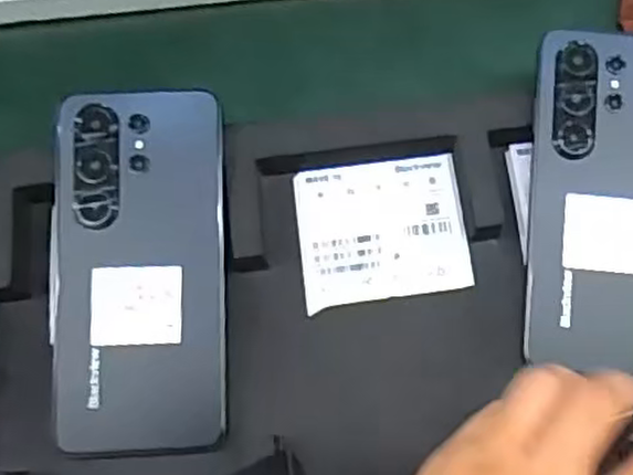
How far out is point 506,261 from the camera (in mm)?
378

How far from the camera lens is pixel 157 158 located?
0.386m

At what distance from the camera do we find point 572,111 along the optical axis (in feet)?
1.209

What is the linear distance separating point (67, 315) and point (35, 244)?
0.047 metres

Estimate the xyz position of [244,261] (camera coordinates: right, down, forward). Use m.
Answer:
(-0.032, 0.012, 0.378)

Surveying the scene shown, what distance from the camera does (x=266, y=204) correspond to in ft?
1.284

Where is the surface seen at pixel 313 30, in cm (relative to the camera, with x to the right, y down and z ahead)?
(0.0, -11.6, 44.3)

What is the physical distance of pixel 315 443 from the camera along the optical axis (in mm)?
365

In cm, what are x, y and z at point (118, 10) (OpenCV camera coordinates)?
(-10.6, -12.4, 44.4)

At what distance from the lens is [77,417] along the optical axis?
36.5 cm

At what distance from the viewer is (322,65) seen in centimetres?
43.0

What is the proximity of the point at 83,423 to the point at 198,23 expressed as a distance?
0.726 ft

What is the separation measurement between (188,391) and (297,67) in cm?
18.2

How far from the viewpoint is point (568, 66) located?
373 millimetres

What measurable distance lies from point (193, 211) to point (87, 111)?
71 mm

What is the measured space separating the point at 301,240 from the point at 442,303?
7.7 cm

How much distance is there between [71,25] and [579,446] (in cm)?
34.7

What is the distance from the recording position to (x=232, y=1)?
17.45 inches
